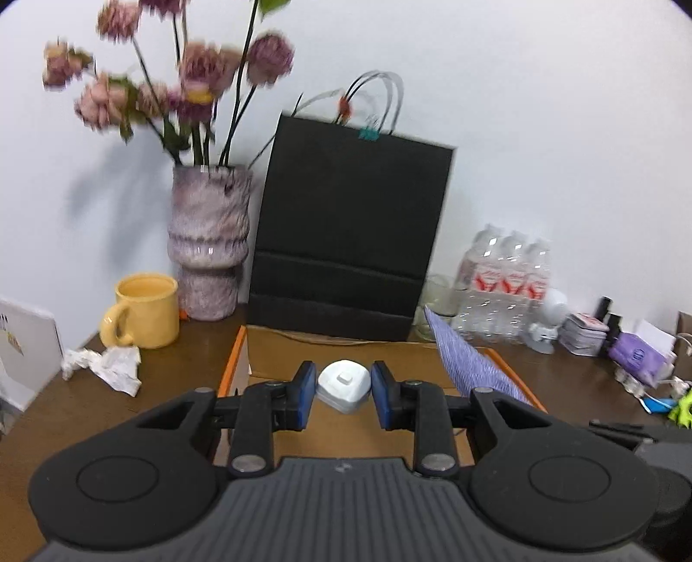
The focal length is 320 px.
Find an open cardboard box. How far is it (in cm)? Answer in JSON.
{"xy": [277, 346], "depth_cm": 38.0}
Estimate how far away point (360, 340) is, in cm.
51.0
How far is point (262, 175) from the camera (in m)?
0.51
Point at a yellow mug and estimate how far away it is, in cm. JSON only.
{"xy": [145, 311], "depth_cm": 36.9}
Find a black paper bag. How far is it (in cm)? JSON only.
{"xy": [350, 229], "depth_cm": 45.6}
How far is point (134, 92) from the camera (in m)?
0.32
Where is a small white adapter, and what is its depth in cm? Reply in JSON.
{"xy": [345, 386], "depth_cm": 13.1}
